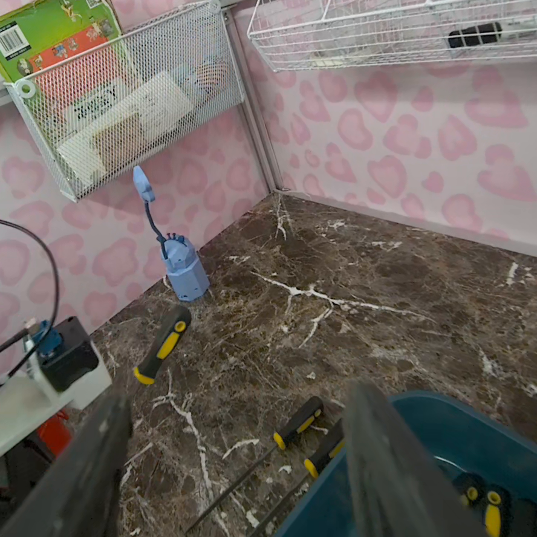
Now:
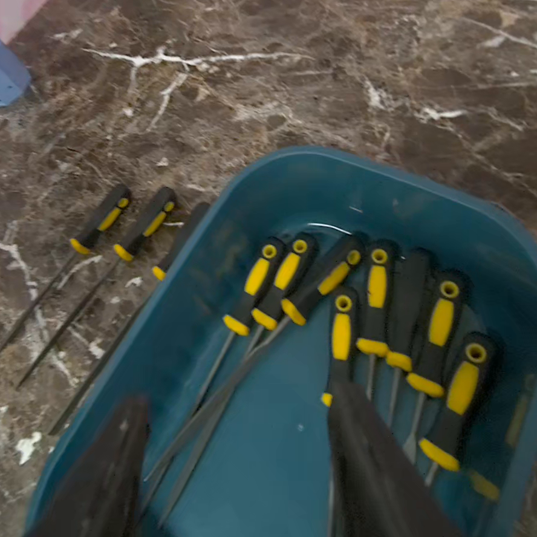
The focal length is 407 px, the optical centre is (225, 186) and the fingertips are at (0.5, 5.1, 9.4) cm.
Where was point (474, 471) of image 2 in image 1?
out of view
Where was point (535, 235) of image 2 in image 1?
out of view
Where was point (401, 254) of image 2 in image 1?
[512, 501]
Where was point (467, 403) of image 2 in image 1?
out of view
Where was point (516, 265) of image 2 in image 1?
out of view
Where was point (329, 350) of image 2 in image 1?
out of view
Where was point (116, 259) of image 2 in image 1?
[272, 446]
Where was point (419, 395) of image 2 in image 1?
out of view
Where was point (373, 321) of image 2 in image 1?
out of view
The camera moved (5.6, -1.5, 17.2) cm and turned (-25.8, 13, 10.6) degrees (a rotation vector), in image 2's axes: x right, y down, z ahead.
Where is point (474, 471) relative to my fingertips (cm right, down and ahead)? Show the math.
Same point in image 1: out of view, so can't triangulate
Depth by eye ≈ 17.8 cm
Right of the camera ≈ 10.9 cm
Down from the camera ≈ 11.7 cm
From the fingertips = (right, down, depth) − fingertips = (10.9, 11.7, 17.8) − (0.5, 5.1, 9.4) = (10.4, 6.6, 8.4) cm
Between the fingers? no
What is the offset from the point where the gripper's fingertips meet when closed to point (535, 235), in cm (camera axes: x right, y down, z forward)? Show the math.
Same point in image 1: out of view, so can't triangulate
Depth by eye ≈ 23.2 cm
Right of the camera ≈ 17.7 cm
Down from the camera ≈ 2.6 cm
From the fingertips = (right, down, depth) − fingertips = (17.7, 2.6, 23.2) − (0.5, 5.1, 9.4) = (17.2, -2.5, 13.8) cm
Between the fingers? no
